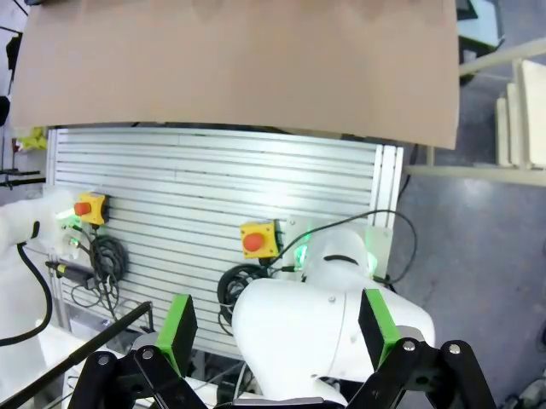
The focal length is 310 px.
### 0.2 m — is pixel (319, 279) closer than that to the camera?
nope

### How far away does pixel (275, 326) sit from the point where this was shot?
31.0 cm

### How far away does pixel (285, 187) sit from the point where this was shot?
69.9 cm

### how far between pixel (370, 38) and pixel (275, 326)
50.7 cm

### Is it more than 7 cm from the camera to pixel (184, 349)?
yep

